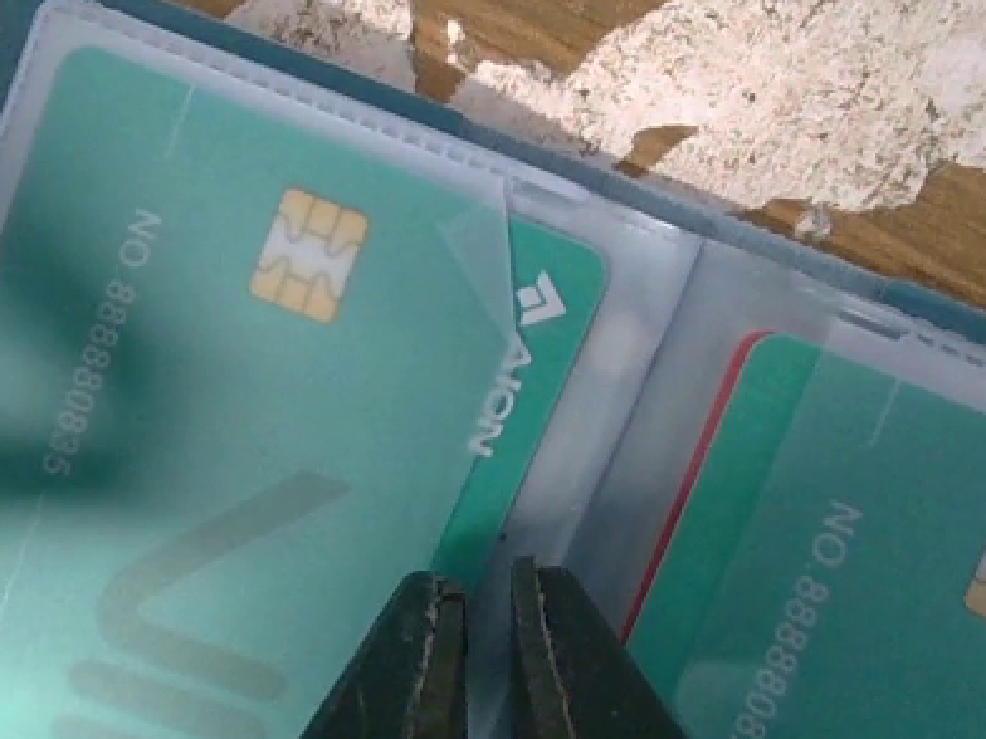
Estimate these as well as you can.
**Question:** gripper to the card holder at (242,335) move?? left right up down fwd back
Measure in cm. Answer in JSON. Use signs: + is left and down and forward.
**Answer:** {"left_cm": 2.4, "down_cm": -2.6, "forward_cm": 1.1}

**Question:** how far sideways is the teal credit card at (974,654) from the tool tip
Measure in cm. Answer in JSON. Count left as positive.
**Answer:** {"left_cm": -4.0}

